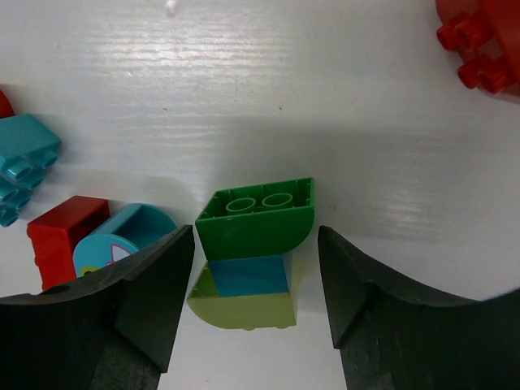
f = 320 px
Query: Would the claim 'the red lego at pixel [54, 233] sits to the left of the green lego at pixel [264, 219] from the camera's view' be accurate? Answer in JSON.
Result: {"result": "yes"}
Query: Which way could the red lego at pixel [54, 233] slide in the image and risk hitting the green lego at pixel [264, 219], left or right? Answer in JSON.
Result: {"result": "right"}
